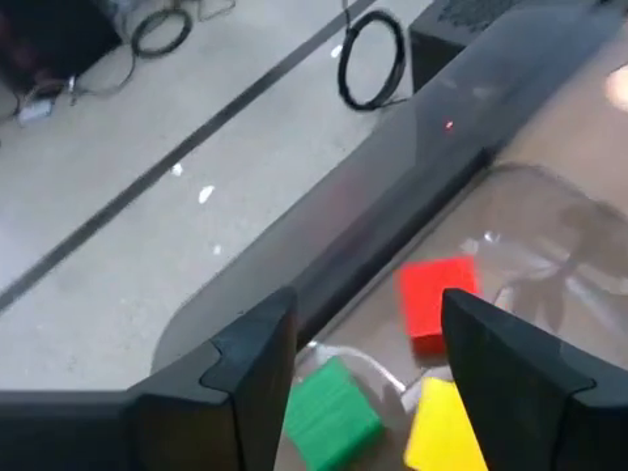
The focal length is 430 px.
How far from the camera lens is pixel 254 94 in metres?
1.568

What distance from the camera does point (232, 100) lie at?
158.5 centimetres

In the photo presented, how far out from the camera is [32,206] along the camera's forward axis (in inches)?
62.94

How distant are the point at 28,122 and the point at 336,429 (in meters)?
2.189

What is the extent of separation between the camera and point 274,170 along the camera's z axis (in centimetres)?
136.2

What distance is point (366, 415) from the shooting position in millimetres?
144

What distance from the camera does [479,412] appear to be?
0.276 feet

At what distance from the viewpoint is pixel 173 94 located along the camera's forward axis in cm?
168.9

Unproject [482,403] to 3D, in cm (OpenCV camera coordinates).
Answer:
(3.4, 3.4, 8.2)

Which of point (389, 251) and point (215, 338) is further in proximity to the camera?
point (389, 251)

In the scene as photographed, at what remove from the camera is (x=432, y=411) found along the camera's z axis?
0.455 feet

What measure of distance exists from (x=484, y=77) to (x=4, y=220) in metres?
1.876

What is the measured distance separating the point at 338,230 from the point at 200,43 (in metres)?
1.879

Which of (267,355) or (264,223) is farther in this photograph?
(264,223)

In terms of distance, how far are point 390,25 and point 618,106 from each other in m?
1.126

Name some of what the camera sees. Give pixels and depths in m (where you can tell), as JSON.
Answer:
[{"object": "red block", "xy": [437, 300]}, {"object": "yellow block", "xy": [444, 425], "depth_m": 0.136}, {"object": "green block", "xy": [330, 406], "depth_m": 0.149}]

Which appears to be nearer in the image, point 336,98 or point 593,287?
point 593,287

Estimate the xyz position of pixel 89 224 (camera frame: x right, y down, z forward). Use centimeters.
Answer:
(-76.4, -3.7, 146.8)
